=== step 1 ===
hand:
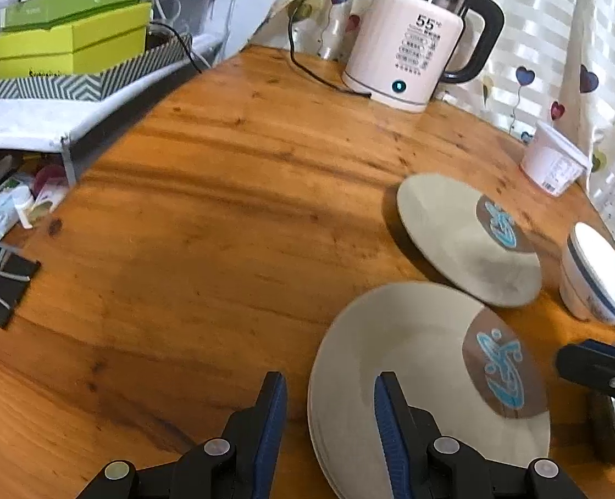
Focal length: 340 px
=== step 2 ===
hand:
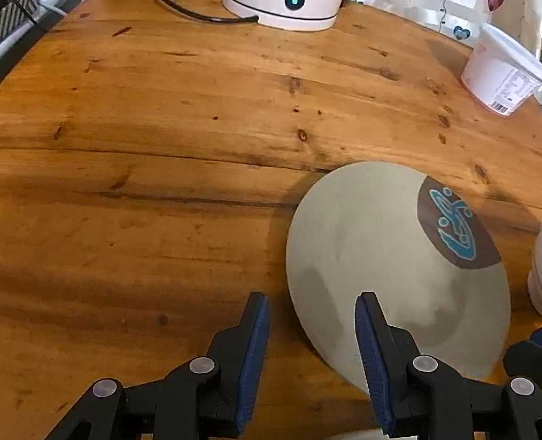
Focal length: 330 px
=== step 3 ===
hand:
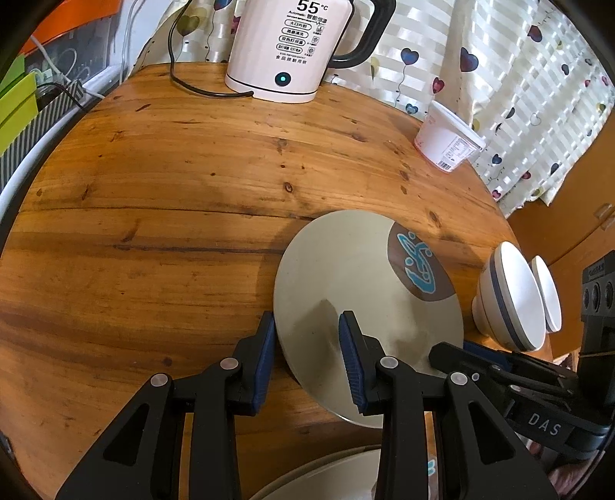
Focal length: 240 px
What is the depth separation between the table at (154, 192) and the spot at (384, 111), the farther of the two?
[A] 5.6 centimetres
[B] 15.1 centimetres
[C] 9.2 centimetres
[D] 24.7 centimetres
D
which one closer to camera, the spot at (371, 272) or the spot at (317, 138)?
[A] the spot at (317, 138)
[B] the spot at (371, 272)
B
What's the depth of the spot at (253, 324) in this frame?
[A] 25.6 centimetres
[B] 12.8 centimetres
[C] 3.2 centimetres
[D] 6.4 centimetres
B
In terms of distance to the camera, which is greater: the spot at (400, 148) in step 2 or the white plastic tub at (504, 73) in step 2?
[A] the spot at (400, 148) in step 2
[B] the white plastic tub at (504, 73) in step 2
B
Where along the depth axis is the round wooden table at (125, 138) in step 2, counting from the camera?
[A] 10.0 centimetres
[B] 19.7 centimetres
B
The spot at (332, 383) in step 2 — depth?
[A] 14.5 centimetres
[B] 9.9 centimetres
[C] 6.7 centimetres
A
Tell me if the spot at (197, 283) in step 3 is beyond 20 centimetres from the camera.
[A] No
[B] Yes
A
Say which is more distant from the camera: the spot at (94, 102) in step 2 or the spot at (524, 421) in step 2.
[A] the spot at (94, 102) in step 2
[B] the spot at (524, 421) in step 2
A
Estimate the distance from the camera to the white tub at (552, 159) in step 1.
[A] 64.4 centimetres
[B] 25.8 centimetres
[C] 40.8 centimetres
C
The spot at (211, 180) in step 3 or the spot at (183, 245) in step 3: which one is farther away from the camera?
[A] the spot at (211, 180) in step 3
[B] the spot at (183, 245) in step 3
A
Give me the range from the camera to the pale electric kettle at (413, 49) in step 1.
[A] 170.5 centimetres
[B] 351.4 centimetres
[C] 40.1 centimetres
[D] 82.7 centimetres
C
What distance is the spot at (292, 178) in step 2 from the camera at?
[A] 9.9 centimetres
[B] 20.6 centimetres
B
